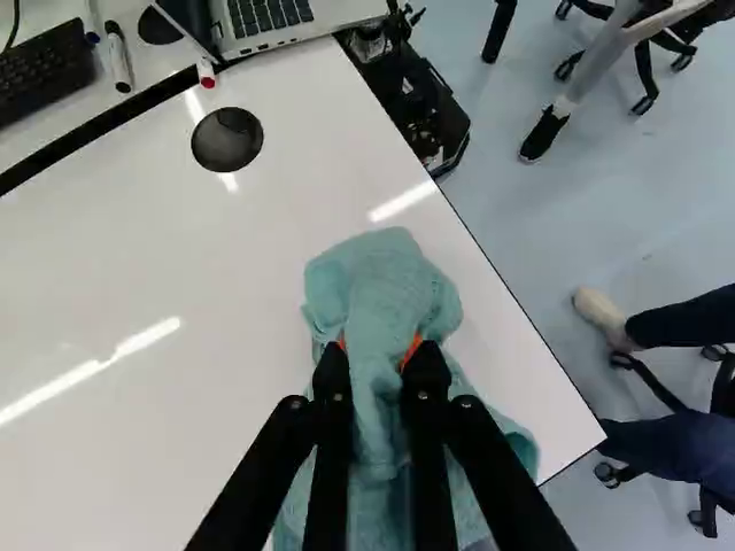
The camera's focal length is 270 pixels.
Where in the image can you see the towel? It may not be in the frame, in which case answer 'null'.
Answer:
(381, 276)
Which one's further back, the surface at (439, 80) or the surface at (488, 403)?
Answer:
The surface at (439, 80)
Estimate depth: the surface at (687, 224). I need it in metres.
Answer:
Around 1.13 metres
